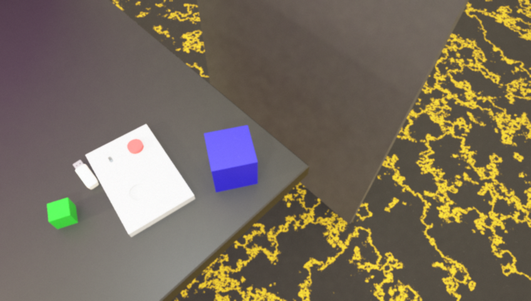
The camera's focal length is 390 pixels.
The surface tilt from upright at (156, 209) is 90°.
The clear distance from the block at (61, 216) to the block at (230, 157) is 185mm.
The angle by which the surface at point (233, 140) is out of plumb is 90°.
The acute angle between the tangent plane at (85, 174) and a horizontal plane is 0°.
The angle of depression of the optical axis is 58°.
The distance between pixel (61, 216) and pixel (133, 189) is 93mm.
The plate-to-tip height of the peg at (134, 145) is 6mm.
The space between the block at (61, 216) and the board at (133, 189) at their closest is 42mm.
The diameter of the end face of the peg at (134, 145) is 23mm.
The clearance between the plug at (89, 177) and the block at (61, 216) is 28mm.
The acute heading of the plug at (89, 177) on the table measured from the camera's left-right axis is 48°.
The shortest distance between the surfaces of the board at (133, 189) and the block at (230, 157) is 30mm.
